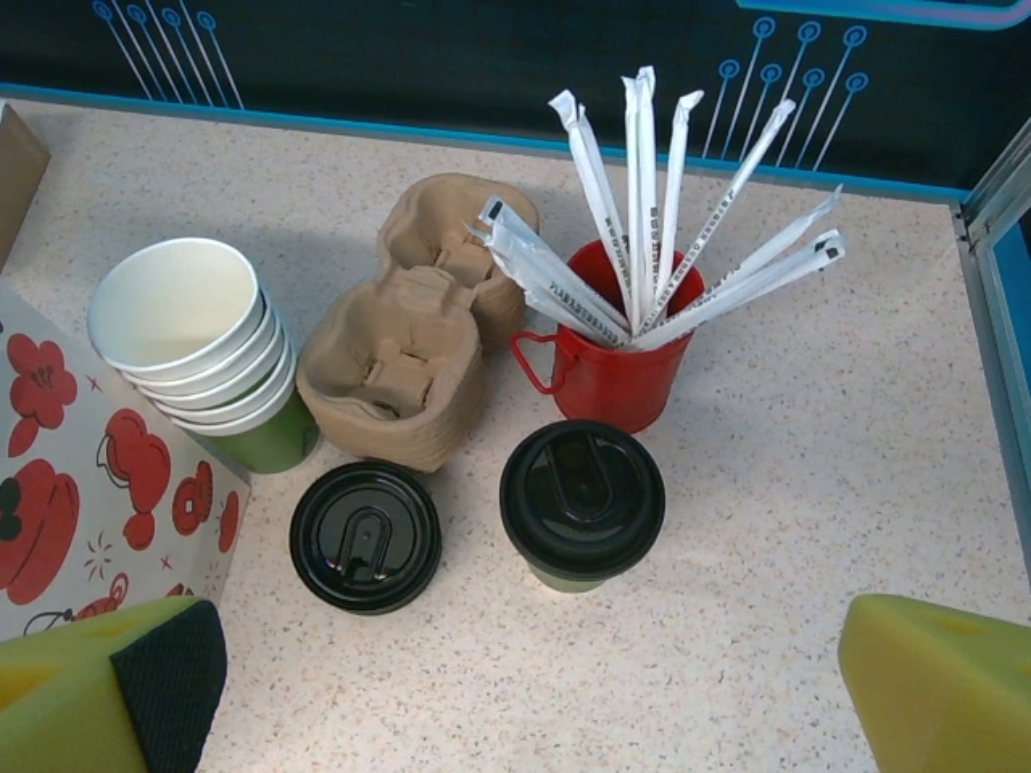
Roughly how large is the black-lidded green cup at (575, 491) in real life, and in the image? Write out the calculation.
Actual size ≈ 8.6 cm
Endpoints: (536, 432), (627, 569)
Size in the image = √((627 − 536)² + (569 − 432)²) = 164 px
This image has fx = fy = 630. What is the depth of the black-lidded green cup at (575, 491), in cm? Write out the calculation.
Depth = focal length × actual size ÷ size in the image = 630 × 8.6 ÷ 164 = 33.0 cm
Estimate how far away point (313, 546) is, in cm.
38.7
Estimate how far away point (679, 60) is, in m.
0.562
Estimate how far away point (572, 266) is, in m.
0.414
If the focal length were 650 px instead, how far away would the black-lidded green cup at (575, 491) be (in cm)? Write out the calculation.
Depth = focal length × actual size ÷ size in the image = 650 × 8.6 ÷ 164 = 34.1 cm
